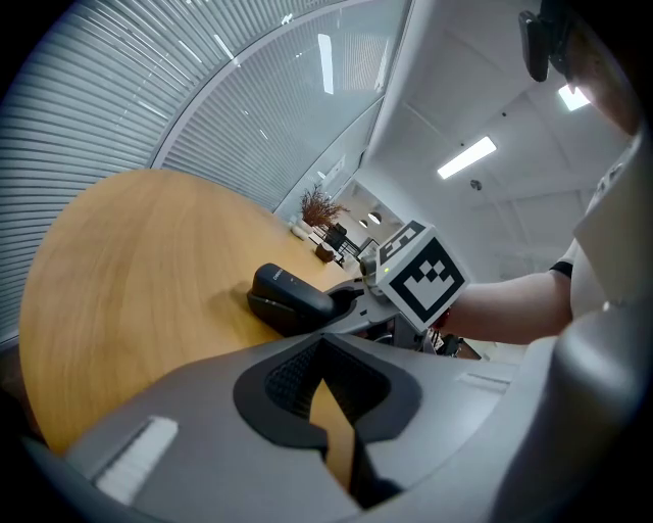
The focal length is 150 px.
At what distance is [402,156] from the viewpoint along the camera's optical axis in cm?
286.0

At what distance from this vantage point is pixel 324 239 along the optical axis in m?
3.386

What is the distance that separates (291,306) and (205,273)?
0.109 m

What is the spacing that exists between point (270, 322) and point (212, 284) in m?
0.079

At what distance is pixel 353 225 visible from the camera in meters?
4.336

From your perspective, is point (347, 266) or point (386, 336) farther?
point (347, 266)

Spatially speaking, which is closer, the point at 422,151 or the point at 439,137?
the point at 439,137

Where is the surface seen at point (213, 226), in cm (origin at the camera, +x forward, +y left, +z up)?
(24.0, 20.4, 6.3)

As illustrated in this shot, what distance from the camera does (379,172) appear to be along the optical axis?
10.620 ft

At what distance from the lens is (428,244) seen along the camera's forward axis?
0.103 metres

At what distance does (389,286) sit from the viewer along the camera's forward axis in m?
0.111

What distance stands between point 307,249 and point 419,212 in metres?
3.776

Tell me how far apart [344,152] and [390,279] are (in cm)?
216.7

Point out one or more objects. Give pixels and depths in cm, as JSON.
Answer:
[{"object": "handset", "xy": [290, 297], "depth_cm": 15.2}]

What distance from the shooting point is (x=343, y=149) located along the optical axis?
1625 millimetres

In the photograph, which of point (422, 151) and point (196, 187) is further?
point (422, 151)

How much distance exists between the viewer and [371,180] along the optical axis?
131.83 inches

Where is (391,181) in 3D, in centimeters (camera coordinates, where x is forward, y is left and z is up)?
(324.6, -154.8, 188.5)
